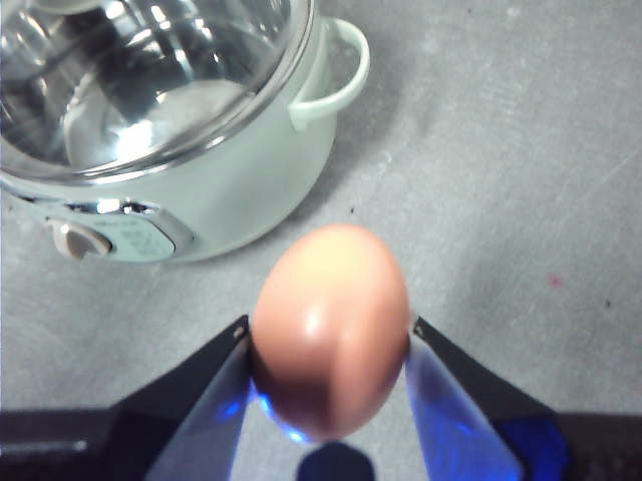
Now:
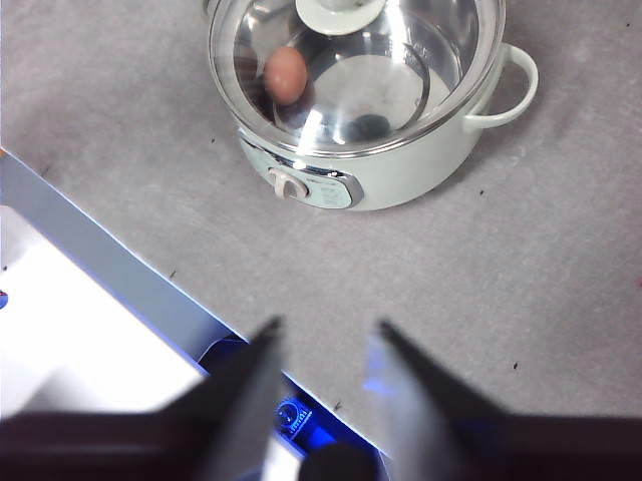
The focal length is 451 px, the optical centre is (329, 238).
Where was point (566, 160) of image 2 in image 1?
[437, 158]
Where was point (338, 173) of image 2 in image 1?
[138, 207]
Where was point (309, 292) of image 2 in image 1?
hidden
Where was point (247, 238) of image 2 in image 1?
[61, 327]
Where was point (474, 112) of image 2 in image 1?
[301, 99]
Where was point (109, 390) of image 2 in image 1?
out of view
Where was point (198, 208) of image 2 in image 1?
out of view
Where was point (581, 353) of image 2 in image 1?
hidden
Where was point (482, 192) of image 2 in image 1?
[352, 210]
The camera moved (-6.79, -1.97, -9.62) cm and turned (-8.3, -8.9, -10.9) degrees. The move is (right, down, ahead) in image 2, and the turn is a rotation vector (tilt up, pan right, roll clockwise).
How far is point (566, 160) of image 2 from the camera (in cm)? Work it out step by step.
Match in image 1: (437, 158)
Lens distortion: small
Corrected for the turn = (437, 158) rotated by (8.3, 8.9, 10.9) degrees = (541, 113)
Disparity in y = 113 - 160 = -47 px
Pixels from centre = 113 - 238 = -125 px
Depth = (focal length * move down - pixels from centre * move ahead) / disparity = (451 * (-1.97) - (-125) * (-9.62)) / (-47) = (-888.47 - 1202.5) / (-47) = -2090.97 / (-47) = 44.5 cm
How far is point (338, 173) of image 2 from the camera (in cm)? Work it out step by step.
Match in image 1: (138, 207)
Lens distortion: small
Corrected for the turn = (138, 207) rotated by (8.3, 8.9, 10.9) degrees = (227, 115)
Disparity in x = 227 - 338 = -111 px
Pixels from centre = 227 - 329 = -102 px
Depth = (focal length * move right - pixels from centre * move ahead) / disparity = (451 * (-6.79) - (-102) * (-9.62)) / (-111) = (-3062.29 - 981.24) / (-111) = -4043.53 / (-111) = 36.4 cm
